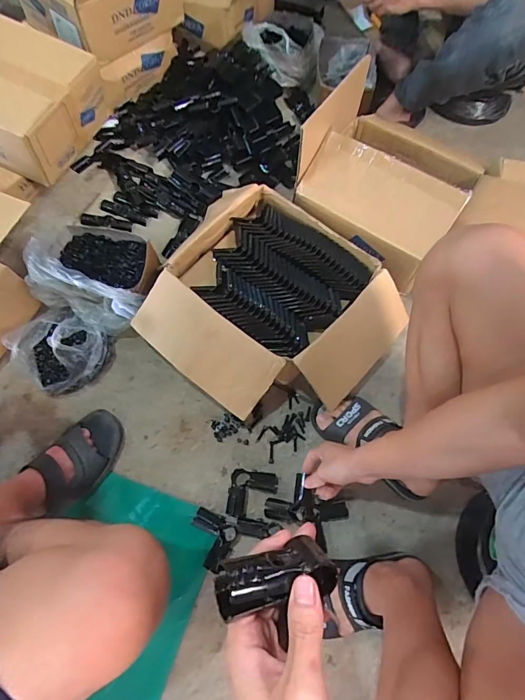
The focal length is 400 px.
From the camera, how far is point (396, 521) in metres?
0.715

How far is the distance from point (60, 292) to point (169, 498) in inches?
18.28

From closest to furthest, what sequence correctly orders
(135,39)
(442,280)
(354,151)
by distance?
(442,280) < (354,151) < (135,39)

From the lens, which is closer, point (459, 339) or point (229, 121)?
point (459, 339)

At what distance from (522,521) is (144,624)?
1.459 feet

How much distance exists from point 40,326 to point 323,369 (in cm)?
58.2

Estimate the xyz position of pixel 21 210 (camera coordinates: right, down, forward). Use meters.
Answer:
(-0.481, -0.278, 0.788)

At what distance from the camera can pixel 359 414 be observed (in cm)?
74.0

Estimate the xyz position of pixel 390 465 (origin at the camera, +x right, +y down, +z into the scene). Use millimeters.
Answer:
(171, 154, 527)

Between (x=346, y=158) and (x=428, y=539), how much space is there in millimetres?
729

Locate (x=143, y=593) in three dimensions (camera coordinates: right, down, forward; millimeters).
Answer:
(-104, 214, 347)

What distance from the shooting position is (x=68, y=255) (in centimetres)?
83.9

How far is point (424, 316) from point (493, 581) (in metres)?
0.356

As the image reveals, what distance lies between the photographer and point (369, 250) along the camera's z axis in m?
0.800

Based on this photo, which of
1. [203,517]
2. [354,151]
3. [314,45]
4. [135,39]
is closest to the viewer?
[203,517]

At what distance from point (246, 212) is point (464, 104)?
690mm

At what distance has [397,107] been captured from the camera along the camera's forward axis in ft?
3.424

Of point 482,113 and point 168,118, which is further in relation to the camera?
point 482,113

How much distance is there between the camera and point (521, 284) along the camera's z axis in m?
0.432

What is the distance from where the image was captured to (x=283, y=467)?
748 mm

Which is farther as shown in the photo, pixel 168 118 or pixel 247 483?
pixel 168 118

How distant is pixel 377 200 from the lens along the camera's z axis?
30.02 inches

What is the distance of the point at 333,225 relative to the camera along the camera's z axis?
0.803 meters
